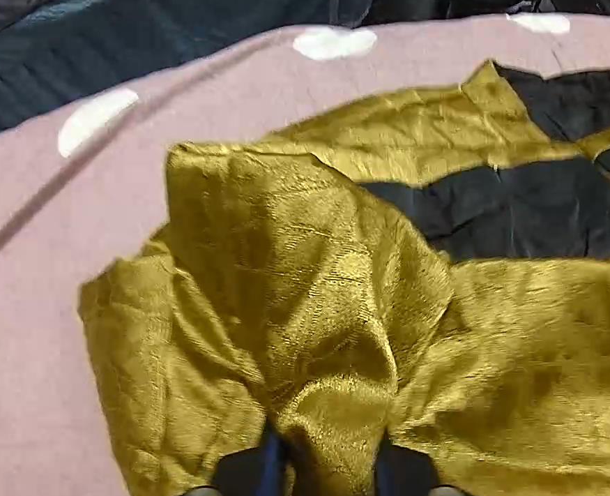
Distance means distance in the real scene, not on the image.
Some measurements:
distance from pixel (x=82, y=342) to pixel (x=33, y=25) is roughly 0.781 m
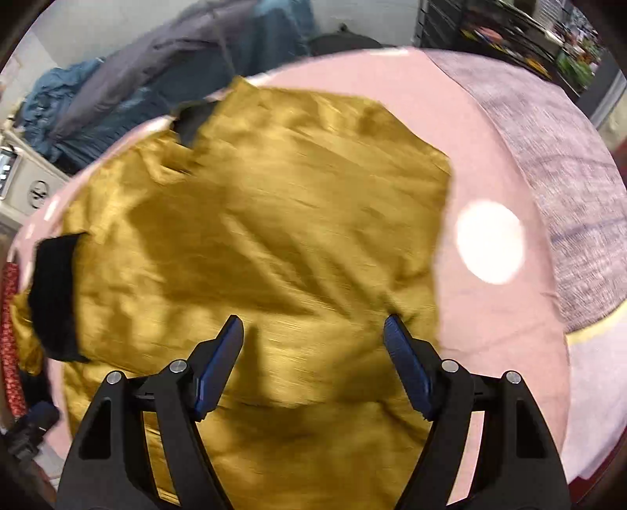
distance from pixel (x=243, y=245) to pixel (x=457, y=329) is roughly 0.172 m
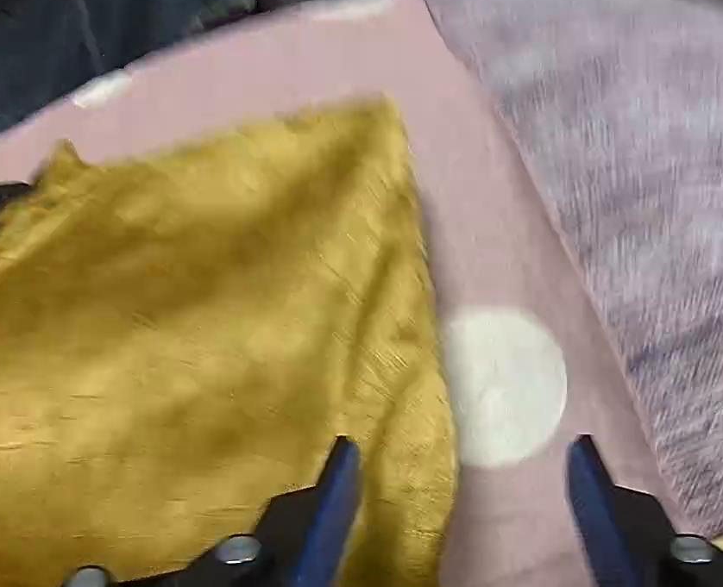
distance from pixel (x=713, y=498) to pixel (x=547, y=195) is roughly 0.165 m
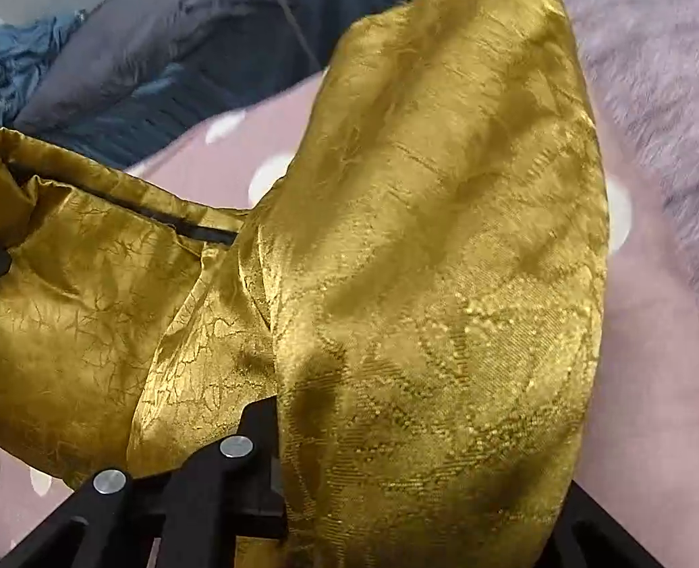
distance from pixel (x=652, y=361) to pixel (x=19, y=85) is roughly 2.061 m
